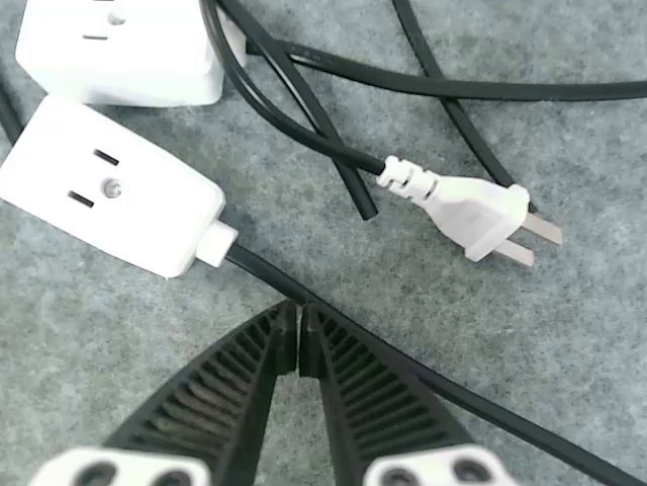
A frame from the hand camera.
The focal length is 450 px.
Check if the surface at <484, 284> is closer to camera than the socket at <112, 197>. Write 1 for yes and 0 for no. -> 0
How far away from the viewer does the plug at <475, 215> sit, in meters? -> Roughly 0.123 meters
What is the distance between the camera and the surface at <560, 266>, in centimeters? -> Roughly 14.4 centimeters
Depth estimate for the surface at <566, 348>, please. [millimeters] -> Roughly 142 millimeters
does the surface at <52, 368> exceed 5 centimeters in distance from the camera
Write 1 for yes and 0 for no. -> 1
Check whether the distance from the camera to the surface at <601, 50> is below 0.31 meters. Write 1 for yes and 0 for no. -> 1
